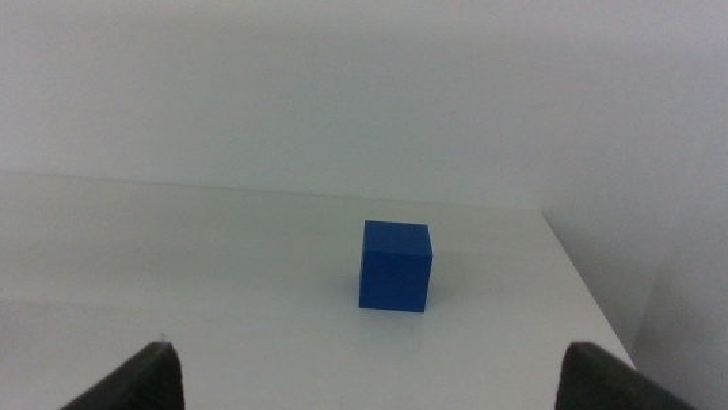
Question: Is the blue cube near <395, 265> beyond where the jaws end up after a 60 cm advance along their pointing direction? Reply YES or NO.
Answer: NO

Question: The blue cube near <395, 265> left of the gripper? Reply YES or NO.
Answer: NO

